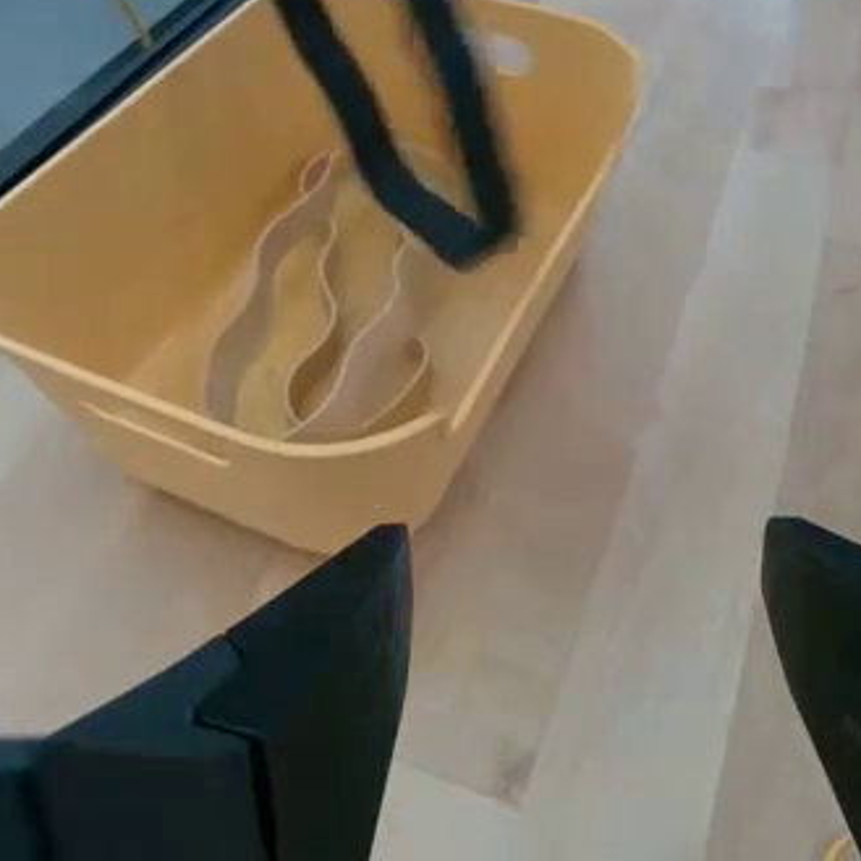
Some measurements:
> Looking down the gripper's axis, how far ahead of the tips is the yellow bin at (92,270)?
7 in
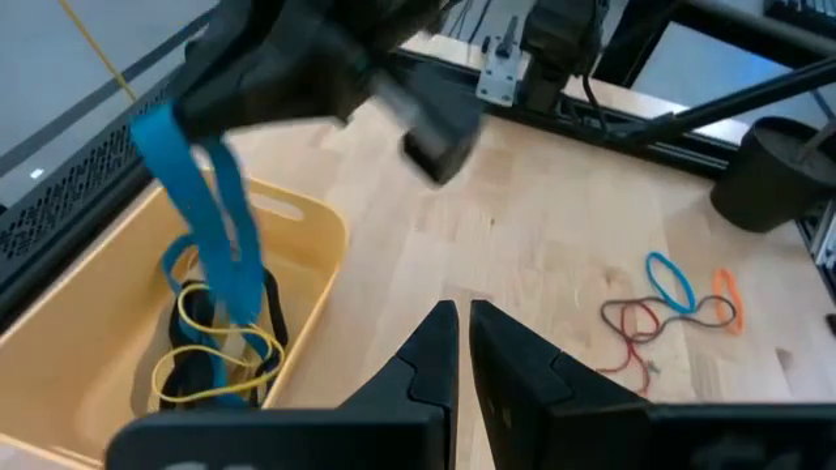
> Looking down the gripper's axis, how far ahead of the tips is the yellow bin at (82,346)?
5 in
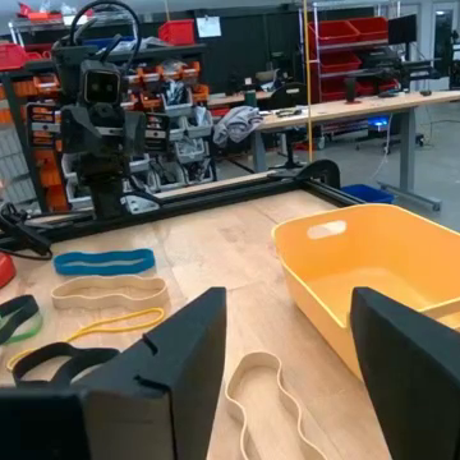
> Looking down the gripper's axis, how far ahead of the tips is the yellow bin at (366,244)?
13 in
